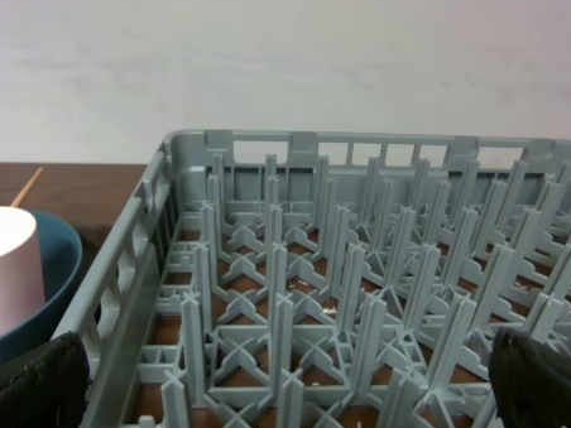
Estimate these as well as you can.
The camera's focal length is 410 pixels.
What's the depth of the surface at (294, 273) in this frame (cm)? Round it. roughly 38 centimeters
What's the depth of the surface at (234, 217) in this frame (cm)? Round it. roughly 44 centimeters
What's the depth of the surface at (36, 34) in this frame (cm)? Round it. roughly 51 centimeters
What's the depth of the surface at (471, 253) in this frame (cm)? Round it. roughly 42 centimeters
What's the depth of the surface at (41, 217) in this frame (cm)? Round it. roughly 37 centimeters
